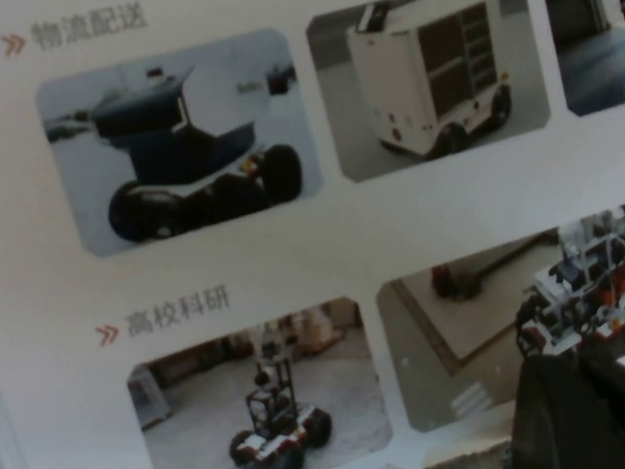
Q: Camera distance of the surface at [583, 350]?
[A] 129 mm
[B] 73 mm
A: [A] 129 mm
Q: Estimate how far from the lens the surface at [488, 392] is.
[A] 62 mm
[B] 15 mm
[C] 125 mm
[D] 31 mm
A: [C] 125 mm
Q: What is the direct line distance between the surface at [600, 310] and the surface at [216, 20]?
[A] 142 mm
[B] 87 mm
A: [B] 87 mm
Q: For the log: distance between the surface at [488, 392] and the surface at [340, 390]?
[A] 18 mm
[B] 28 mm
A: [B] 28 mm
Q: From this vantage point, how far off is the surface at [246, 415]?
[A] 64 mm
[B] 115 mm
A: [B] 115 mm
